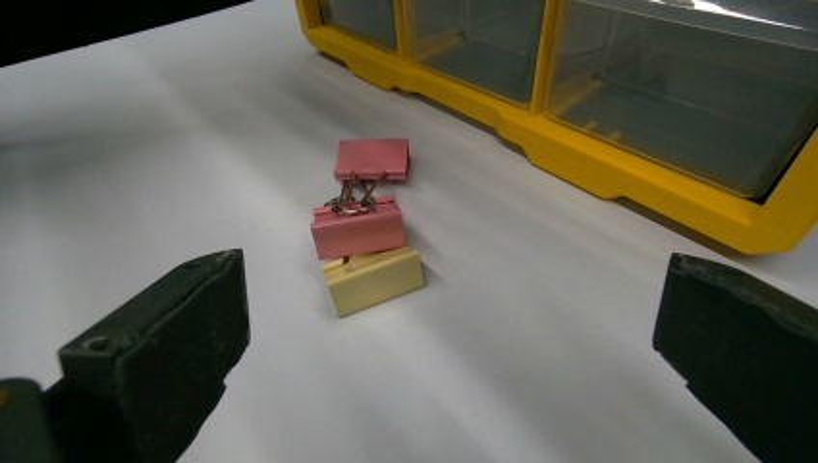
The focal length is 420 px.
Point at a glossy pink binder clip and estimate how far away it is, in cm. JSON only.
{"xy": [373, 159], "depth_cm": 24.2}
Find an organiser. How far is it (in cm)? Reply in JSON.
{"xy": [649, 95], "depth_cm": 19.3}
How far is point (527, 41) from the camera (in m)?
0.226
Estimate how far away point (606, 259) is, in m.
0.196
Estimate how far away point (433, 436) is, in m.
0.147
